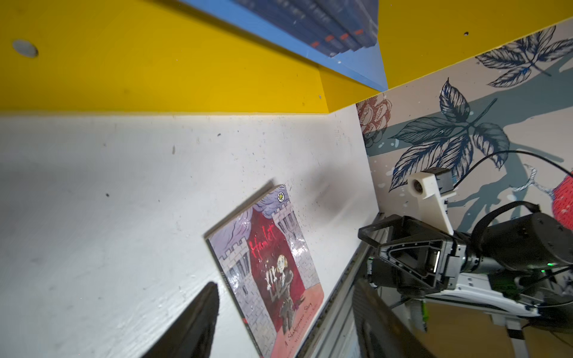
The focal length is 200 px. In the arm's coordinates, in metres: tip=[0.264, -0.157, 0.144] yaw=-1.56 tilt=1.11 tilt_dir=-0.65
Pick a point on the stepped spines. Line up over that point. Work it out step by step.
Stepped spines: at (338, 27)
Going straight down, the gripper lands at: (161, 272)
Gap right in the picture ≈ 0.007 m
Gap up in the picture ≈ 0.134 m
Picture right, in the arm's axes = (cos(yaw), sin(yaw)) = (cos(-1.56), sin(-1.56)) = (0.011, -1.000)
Picture up, in the arm's axes = (-sin(yaw), cos(yaw)) = (1.000, 0.011)
Move = gap right × picture right + gap up × picture up = 0.007 × (0.011, -1.000) + 0.134 × (1.000, 0.011) = (0.134, -0.006) m
Target = tip + move = (0.264, -0.157) + (0.134, -0.006) = (0.398, -0.163) m
Length of the move = √(0.134² + (-0.006)²) = 0.134 m
Lined up before moving (within 0.02 m)? 0.134 ≥ 0.02, so no
